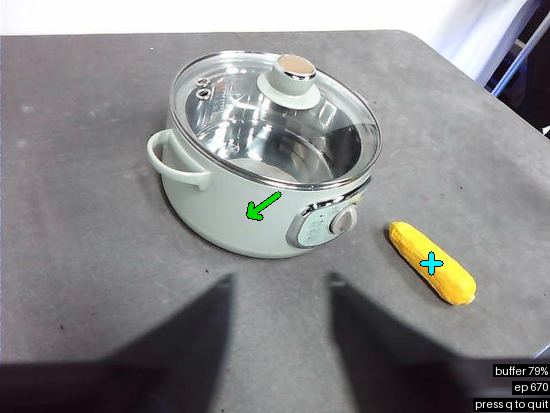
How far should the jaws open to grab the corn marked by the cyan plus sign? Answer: Roughly 44 mm.
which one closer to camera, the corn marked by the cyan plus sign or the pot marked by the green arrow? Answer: Going with the pot.
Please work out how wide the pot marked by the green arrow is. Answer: Around 218 mm, I'd say.
